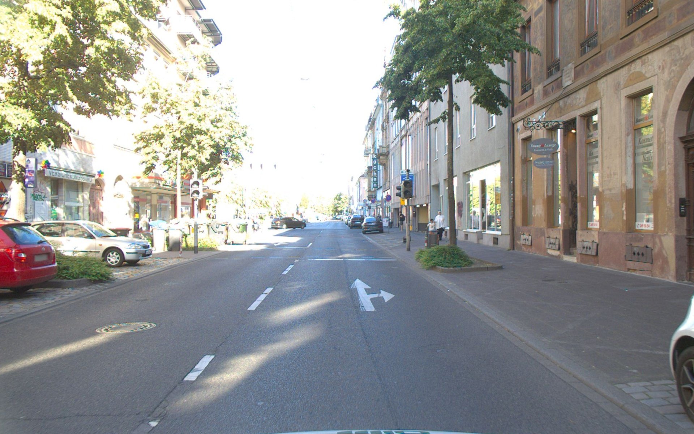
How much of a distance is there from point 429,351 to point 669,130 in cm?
792

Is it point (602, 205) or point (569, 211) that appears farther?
point (569, 211)

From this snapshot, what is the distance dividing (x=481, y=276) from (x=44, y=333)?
30.8 ft

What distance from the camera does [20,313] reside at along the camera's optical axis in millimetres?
9715

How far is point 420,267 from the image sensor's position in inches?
671

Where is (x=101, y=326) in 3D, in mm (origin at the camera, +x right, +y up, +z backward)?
(-3578, -1531, -8302)

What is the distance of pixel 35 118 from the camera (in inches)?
491

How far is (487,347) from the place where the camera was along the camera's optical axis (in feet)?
23.0

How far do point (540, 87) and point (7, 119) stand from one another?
1490 centimetres

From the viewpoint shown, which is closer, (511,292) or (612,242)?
(511,292)

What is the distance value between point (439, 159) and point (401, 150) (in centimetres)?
2249

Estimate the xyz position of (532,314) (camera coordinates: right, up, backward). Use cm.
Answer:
(274, -146, -886)

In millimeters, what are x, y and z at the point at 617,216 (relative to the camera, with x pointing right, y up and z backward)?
(6232, -62, -13749)

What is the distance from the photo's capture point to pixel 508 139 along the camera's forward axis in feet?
71.6

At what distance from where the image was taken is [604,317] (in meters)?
8.19

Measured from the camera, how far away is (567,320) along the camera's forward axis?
8254 mm

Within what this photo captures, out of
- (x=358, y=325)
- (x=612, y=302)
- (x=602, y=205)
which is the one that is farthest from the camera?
(x=602, y=205)

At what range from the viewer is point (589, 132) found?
1519cm

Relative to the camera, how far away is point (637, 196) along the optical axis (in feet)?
43.3

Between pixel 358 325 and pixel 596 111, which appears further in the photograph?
pixel 596 111

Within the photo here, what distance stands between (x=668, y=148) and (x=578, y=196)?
491cm

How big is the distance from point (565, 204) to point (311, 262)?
26.8 feet

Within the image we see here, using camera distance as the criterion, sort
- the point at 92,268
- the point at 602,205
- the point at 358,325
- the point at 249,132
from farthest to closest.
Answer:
the point at 249,132 → the point at 602,205 → the point at 92,268 → the point at 358,325
